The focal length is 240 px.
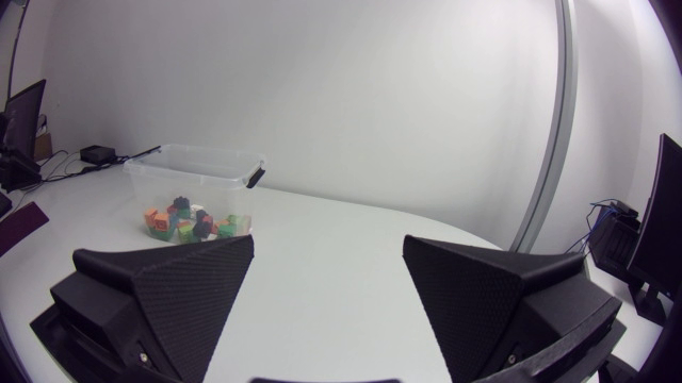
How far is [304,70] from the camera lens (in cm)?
69.0

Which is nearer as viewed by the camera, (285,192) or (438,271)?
(438,271)

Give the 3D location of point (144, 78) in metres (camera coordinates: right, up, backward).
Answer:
(-0.797, 0.432, -0.738)

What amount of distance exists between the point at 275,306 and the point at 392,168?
1.826 ft

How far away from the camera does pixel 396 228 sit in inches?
25.99

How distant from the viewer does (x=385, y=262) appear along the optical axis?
0.50 m

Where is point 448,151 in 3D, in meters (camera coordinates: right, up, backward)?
(0.378, 0.090, -0.719)

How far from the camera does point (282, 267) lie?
445 millimetres

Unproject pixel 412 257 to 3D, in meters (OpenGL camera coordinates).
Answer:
(0.033, -0.032, -0.091)

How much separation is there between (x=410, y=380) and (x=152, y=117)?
1.15 m

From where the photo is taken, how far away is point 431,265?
0.253 feet

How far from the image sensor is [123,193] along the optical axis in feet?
1.88

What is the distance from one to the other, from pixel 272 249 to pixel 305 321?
0.20 meters

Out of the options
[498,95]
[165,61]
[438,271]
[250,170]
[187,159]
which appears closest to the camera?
[438,271]

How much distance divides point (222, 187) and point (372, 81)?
1.753 ft

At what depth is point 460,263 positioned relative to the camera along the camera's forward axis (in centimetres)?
6.0

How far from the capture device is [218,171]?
53.8cm

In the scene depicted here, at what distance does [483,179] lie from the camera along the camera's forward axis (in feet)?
2.40

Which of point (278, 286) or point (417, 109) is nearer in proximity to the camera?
point (278, 286)

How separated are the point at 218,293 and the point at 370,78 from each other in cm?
71.5

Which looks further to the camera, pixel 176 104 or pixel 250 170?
pixel 176 104

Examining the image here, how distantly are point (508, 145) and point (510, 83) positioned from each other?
8.63 inches

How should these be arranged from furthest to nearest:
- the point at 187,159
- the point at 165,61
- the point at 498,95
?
the point at 165,61 → the point at 498,95 → the point at 187,159
